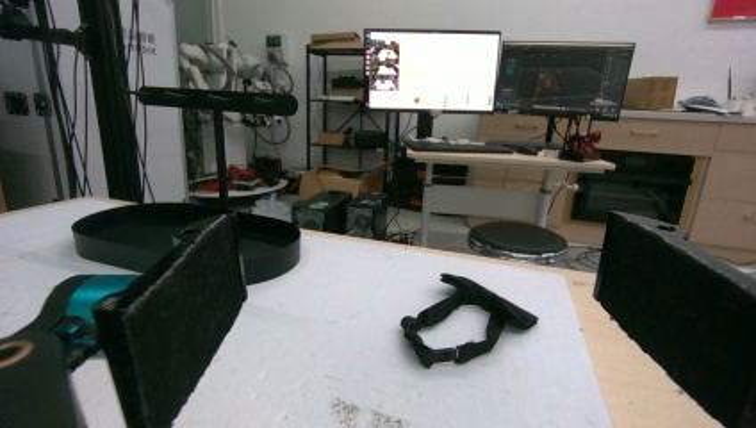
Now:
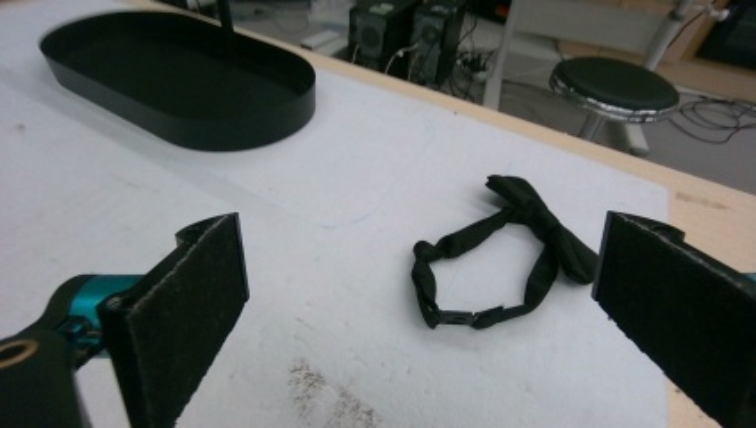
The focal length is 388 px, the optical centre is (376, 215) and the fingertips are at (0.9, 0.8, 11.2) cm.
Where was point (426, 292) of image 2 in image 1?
[418, 342]
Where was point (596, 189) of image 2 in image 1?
[517, 280]
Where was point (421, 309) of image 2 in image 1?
[417, 354]
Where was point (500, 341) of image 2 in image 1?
[478, 369]
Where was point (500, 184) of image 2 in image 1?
[450, 277]
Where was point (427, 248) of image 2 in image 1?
[411, 320]
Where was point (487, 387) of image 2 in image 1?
[478, 395]
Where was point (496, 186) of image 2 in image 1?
[448, 278]
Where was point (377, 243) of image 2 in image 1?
[372, 326]
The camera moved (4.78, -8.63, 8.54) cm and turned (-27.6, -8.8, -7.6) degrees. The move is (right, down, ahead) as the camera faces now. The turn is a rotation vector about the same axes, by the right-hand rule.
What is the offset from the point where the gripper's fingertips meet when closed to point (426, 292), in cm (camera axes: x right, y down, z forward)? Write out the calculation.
Match in image 1: (418, 342)
Lens distortion: small
Corrected for the turn = (418, 342) rotated by (27.6, 8.8, 7.6) degrees = (473, 160)
Parallax in y = 160 - 292 = -132 px
Pixels from centre = 160 - 215 = -55 px
Depth = (focal length * move down - pixels from centre * move ahead) / parallax = (388 * (-8.63) - (-55) * 8.54) / (-132) = (-3348.44 - (-469.7)) / (-132) = -2878.74 / (-132) = 21.8 cm
Right of the camera = (x - centre x) * depth / focal length = (426 - 376) * 21.8 / 388 = 2.8 cm
Down from the camera = (y - centre y) * depth / focal length = (292 - 215) * 21.8 / 388 = 4.3 cm
Offset = (right, down, depth) - fingertips = (2.8, 4.3, 21.8) - (0.9, 0.8, 11.2) = (1.9, 3.5, 10.6) cm
Between the fingers? no
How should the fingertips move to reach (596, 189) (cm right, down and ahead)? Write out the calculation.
Match in image 1: (517, 280)
Lens distortion: small
Corrected for the turn = (517, 280) rotated by (27.6, 8.8, 7.6) degrees = (597, 111)
Parallax in y = 111 - 189 = -78 px
Pixels from centre = 111 - 215 = -104 px
Depth = (focal length * move down - pixels from centre * move ahead) / parallax = (388 * (-8.63) - (-104) * 8.54) / (-78) = (-3348.44 - (-888.16)) / (-78) = -2460.28 / (-78) = 31.5 cm
Right of the camera = (x - centre x) * depth / focal length = (596 - 376) * 31.5 / 388 = 17.9 cm
Down from the camera = (y - centre y) * depth / focal length = (189 - 215) * 31.5 / 388 = -2.1 cm
Offset = (right, down, depth) - fingertips = (17.9, -2.1, 31.5) - (0.9, 0.8, 11.2) = (17.0, -2.9, 20.3) cm
Between the fingers? no
